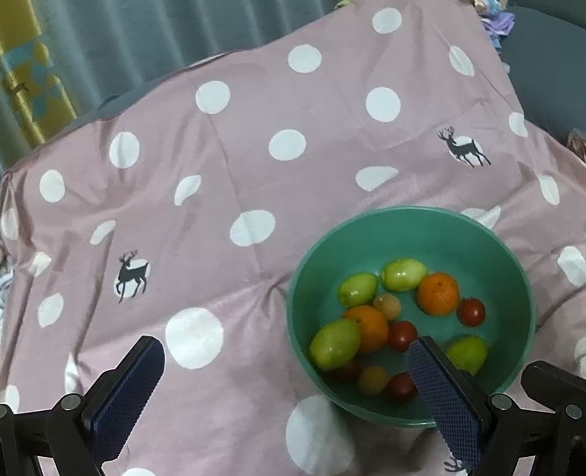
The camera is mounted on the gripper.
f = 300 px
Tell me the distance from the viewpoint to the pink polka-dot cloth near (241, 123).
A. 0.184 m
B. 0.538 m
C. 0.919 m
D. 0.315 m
B
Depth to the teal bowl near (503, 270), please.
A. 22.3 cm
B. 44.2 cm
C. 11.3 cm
A
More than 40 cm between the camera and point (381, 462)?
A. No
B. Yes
A
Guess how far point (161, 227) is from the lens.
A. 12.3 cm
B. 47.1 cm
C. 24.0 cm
B
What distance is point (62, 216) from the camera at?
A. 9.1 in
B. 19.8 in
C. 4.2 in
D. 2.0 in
B
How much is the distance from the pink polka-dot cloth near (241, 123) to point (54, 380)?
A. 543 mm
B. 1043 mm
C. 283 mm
A
